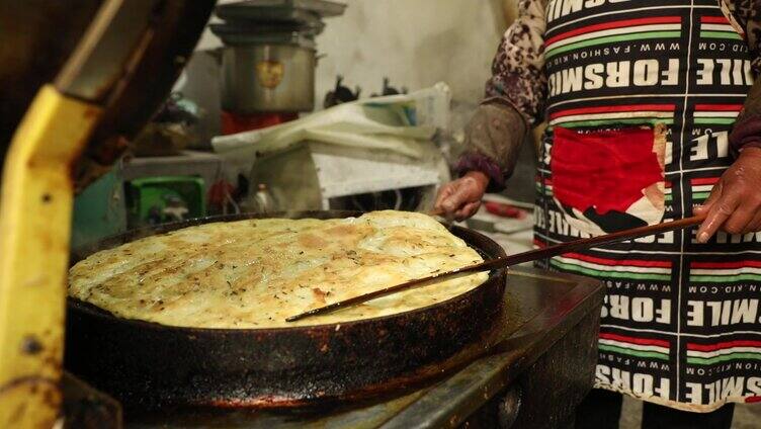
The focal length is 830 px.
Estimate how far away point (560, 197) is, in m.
1.590
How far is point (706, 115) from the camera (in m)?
1.431
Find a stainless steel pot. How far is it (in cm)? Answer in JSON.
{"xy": [268, 78], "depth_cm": 243.9}
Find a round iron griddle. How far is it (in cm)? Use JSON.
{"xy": [274, 351], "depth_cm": 99.7}
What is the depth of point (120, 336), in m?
1.007
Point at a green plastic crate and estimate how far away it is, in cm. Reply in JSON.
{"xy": [165, 199], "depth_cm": 210.9}
